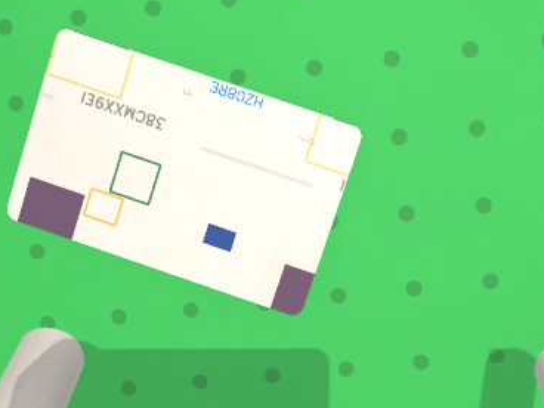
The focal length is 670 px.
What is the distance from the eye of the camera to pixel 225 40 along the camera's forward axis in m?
0.18

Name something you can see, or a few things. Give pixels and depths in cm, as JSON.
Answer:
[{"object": "card", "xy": [182, 172], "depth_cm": 18.3}]

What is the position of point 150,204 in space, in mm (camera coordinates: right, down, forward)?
(-33, 0, 185)

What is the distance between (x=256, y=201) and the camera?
181mm

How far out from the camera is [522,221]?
174mm

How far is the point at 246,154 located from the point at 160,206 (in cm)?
2.7

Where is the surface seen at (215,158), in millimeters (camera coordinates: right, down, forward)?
(-15, -12, 182)

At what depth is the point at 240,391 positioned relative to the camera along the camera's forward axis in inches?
7.33

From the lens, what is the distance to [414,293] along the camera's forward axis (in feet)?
0.59

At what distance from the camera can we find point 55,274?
190 millimetres

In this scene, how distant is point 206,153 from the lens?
182mm

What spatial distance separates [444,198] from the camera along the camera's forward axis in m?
0.18
